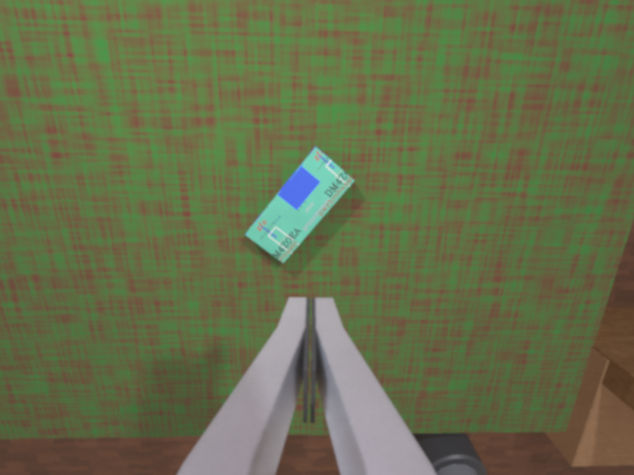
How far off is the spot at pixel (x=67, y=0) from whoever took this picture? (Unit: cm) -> 28.0
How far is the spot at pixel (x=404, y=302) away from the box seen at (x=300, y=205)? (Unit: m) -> 0.171
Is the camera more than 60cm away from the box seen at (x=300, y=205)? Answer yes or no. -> no
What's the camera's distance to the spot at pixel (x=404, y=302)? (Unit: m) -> 0.381
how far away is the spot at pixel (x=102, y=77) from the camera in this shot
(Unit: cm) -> 29.9
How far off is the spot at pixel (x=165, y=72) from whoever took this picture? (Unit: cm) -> 29.9
